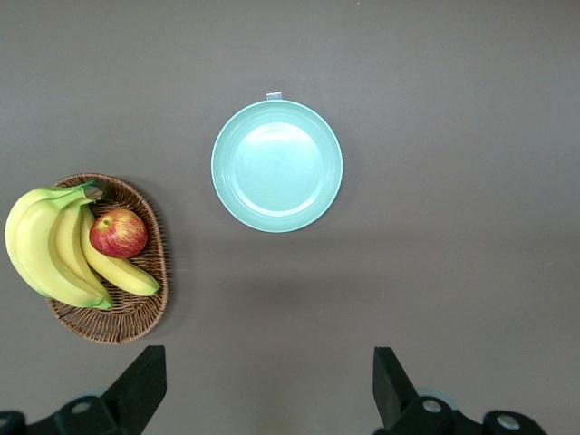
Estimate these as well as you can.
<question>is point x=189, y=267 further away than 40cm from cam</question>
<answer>Yes</answer>
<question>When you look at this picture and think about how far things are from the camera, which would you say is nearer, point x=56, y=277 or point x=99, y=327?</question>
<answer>point x=56, y=277</answer>
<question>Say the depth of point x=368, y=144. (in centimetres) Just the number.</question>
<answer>54.0</answer>
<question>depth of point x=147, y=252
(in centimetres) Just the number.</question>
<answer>56.4</answer>
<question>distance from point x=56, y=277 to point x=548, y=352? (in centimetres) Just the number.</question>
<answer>77.7</answer>
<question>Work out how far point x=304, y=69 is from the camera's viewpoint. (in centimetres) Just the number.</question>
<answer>52.5</answer>
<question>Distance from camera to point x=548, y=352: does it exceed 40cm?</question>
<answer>Yes</answer>
